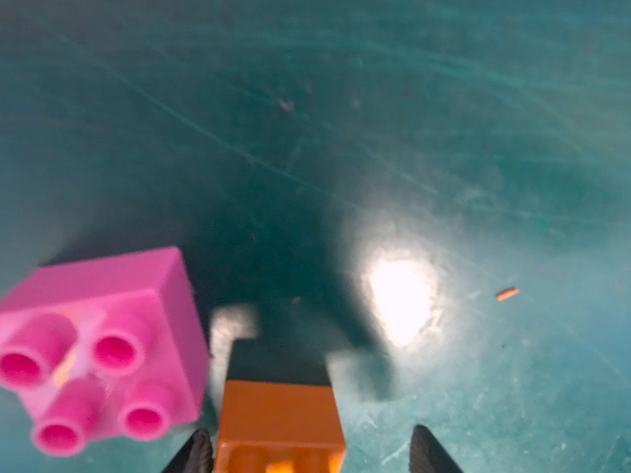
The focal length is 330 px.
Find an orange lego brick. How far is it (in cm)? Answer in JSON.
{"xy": [281, 445], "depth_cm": 7.7}
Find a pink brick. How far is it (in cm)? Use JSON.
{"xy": [93, 336], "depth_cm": 6.0}
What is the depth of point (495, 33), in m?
0.065
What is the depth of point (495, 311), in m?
0.093
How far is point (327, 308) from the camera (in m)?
0.086
